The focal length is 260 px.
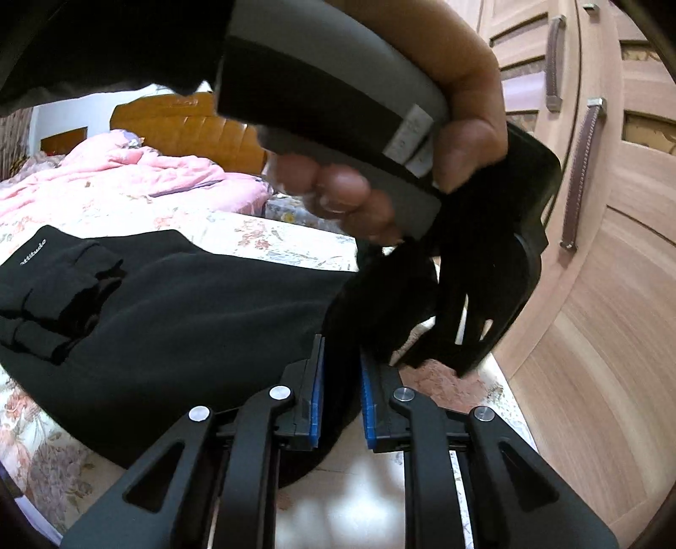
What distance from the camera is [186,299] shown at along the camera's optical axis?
0.233 metres

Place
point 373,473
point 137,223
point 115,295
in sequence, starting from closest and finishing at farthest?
point 373,473, point 115,295, point 137,223

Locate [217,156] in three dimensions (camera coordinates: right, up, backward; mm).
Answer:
(-817, 828, -1468)

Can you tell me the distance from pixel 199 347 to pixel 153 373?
0.048 m

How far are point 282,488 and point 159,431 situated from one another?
91 millimetres

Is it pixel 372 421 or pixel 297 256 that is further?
pixel 297 256

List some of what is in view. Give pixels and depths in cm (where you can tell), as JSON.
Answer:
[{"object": "black pants", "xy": [178, 321], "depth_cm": 20.8}, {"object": "wardrobe", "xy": [592, 211]}, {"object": "wooden headboard", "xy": [186, 127], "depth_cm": 138.5}, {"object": "pink quilt", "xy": [127, 178], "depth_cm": 80.8}]

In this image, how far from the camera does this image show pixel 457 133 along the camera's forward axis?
0.066 metres

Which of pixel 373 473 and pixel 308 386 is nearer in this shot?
pixel 308 386

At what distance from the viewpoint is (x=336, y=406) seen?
0.118 m

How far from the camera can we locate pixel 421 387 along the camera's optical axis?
0.250 metres

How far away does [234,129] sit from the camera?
4.689ft

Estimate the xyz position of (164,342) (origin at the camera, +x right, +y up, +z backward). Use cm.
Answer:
(-15.0, -5.3, -18.4)

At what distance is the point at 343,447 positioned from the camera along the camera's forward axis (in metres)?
0.173

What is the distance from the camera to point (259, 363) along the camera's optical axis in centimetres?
19.4

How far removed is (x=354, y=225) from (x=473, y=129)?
5.6 centimetres

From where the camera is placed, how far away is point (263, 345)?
0.694 ft

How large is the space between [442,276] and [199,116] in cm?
200.3
